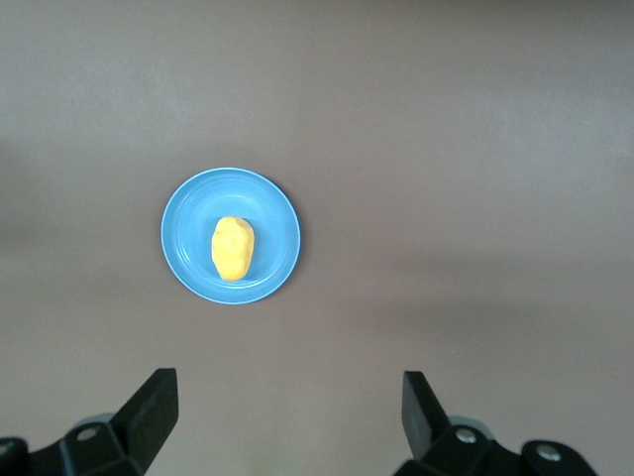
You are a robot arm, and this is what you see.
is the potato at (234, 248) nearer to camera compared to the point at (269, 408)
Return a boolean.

True

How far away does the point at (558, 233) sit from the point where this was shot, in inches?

22.0 inches.

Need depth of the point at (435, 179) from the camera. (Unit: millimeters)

549 millimeters.

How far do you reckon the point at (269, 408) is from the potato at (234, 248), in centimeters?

28.2 centimeters.

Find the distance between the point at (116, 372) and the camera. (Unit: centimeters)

61.0 centimeters.

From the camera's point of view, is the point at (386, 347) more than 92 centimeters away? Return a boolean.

False

